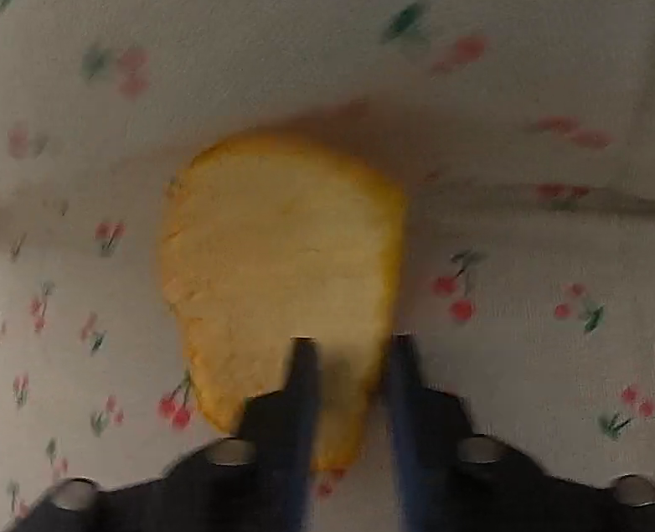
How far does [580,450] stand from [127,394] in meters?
0.12

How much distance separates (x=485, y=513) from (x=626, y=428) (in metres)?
0.05

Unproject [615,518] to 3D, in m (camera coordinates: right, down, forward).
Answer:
(0.042, 0.039, 0.062)

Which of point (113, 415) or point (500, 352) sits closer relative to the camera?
point (500, 352)

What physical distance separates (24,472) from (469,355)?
0.15 m

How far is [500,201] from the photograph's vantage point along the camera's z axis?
118 mm

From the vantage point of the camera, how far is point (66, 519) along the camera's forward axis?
0.07 meters

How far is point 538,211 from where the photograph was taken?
0.376ft

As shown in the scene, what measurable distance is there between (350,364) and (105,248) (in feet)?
0.32

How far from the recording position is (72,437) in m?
0.14

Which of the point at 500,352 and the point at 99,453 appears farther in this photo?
the point at 99,453

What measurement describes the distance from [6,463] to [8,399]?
0.079 ft

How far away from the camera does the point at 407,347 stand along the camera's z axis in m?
0.11

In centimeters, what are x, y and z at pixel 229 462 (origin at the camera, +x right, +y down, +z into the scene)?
(-1.6, 3.2, 7.9)

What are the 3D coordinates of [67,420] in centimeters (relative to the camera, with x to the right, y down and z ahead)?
(-8.4, 5.1, 14.7)

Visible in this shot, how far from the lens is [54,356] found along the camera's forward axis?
6.13 inches

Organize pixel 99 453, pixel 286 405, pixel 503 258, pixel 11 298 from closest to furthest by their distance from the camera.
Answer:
1. pixel 286 405
2. pixel 503 258
3. pixel 99 453
4. pixel 11 298

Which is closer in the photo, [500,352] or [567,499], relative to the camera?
[567,499]

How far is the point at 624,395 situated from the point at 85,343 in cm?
15.3

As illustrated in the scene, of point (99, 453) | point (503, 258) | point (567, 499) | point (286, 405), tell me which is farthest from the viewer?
point (99, 453)

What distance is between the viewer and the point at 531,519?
0.201 ft

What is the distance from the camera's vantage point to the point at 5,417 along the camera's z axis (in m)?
0.16

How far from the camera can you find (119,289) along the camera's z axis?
0.504 feet
